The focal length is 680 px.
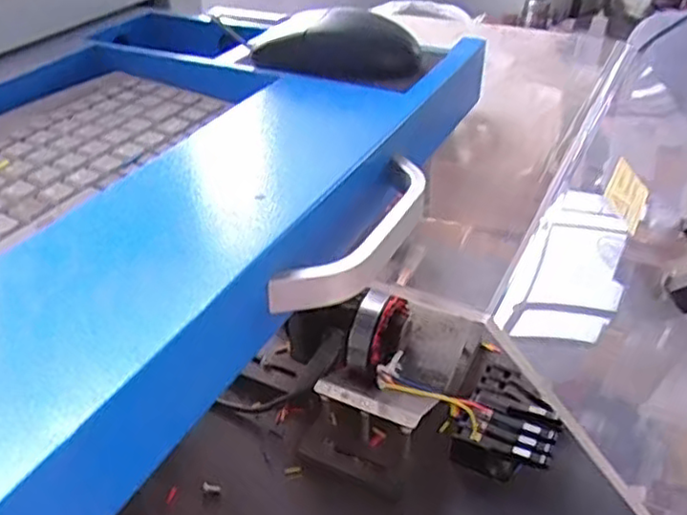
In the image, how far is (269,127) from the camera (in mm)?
427

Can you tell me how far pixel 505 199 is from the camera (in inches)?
72.55

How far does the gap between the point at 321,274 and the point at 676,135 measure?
54.41 inches

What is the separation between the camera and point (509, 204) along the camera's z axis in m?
1.85

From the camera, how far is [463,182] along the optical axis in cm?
180.0

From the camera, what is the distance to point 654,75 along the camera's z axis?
1333mm

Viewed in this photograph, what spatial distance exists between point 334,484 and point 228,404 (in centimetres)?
14.8

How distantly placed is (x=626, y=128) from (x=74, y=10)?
1.26 meters

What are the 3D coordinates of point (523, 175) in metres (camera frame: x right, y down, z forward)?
(0.460, -0.212, 1.786)

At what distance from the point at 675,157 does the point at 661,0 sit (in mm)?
811

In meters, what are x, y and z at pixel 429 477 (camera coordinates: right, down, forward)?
(0.077, 0.197, 0.621)

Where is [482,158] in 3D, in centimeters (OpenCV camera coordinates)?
(35.0, -25.2, 175.1)

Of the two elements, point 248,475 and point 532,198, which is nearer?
point 248,475

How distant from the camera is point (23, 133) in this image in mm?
410

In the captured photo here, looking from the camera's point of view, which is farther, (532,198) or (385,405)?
(532,198)

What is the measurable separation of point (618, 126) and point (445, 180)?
45.7 cm

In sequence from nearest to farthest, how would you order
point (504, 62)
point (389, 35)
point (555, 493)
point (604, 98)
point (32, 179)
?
1. point (32, 179)
2. point (389, 35)
3. point (555, 493)
4. point (604, 98)
5. point (504, 62)

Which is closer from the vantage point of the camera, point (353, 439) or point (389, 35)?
point (389, 35)

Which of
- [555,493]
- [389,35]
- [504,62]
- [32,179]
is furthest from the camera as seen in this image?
[504,62]

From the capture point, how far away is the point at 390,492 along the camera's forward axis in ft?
1.99

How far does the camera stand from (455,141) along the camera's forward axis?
1714 millimetres

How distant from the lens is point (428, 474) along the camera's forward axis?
0.62 m

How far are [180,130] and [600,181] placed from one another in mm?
1369
